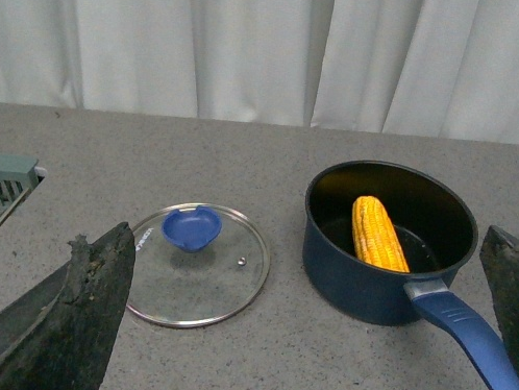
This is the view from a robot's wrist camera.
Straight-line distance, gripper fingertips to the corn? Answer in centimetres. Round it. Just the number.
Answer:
35
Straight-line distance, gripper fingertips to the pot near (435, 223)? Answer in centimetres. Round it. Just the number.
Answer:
42
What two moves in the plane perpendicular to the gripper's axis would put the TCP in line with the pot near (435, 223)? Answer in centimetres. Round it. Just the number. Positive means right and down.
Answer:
(18, 23)
